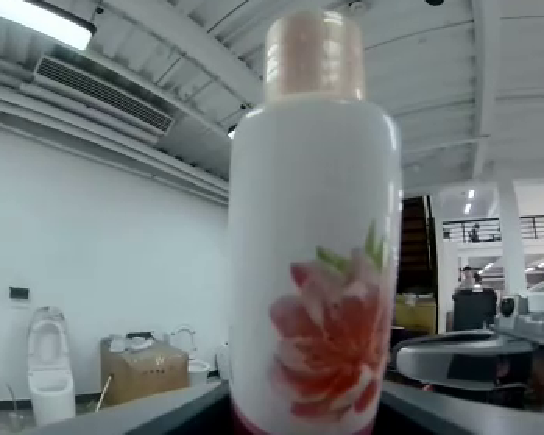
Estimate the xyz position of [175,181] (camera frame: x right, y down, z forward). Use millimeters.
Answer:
(-1235, -482, 2993)

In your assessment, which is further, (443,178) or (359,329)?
(443,178)

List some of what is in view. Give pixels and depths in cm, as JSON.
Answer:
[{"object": "bottle", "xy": [314, 321], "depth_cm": 4.8}]

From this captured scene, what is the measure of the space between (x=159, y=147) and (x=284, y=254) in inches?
133.06

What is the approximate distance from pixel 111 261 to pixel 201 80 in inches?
79.66

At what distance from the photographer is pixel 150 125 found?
7.093 feet

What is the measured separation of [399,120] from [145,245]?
312.2 centimetres

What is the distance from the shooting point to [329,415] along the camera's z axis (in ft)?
0.148

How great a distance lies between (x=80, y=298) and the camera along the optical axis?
197.5 cm

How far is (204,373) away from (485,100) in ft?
12.327

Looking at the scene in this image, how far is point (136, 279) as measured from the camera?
2487 mm

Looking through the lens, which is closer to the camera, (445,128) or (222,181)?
(445,128)

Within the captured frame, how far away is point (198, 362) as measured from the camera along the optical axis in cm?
240.9

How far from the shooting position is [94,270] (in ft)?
7.068

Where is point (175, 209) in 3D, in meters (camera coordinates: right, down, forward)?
(-1.271, -0.127, 3.058)

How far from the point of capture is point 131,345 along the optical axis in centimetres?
187.6

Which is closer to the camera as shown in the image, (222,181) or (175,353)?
(175,353)

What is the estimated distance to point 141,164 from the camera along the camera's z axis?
8.766 feet
